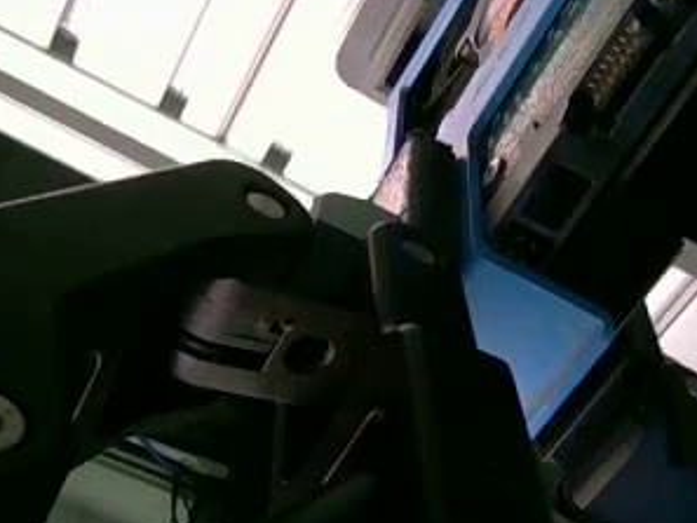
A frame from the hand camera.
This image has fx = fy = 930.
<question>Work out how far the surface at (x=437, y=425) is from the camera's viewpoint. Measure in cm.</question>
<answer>That's 8.3 cm.</answer>
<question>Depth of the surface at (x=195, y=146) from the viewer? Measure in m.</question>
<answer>Around 0.338 m.</answer>
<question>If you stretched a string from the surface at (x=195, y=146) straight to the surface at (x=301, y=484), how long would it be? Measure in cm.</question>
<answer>That's roughly 25.1 cm.</answer>
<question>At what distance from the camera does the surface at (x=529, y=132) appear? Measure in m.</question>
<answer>Roughly 0.132 m from the viewpoint.</answer>
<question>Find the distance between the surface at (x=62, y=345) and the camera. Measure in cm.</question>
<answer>The camera is 8.3 cm from the surface at (x=62, y=345).</answer>
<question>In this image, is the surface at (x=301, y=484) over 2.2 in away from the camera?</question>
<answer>yep</answer>
